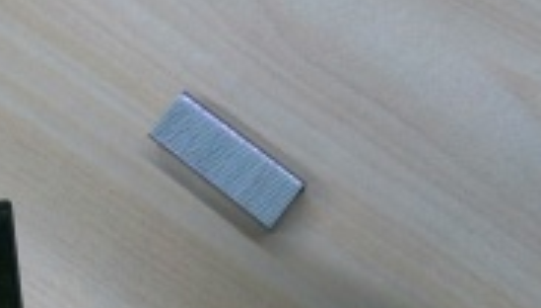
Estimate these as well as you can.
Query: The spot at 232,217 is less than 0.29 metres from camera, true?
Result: yes
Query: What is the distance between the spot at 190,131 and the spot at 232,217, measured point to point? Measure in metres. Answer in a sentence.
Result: The vector from the spot at 190,131 to the spot at 232,217 has a length of 0.022 metres.
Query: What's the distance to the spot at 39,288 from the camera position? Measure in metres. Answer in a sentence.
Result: In camera coordinates, the spot at 39,288 has a depth of 0.144 metres.
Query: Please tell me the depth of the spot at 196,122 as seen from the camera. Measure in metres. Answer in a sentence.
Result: The depth of the spot at 196,122 is 0.140 metres.
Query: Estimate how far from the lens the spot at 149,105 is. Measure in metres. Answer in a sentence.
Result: Seen from the camera, the spot at 149,105 lies at a depth of 0.152 metres.
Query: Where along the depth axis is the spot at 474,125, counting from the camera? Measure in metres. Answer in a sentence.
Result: Seen from the camera, the spot at 474,125 lies at a depth of 0.147 metres.
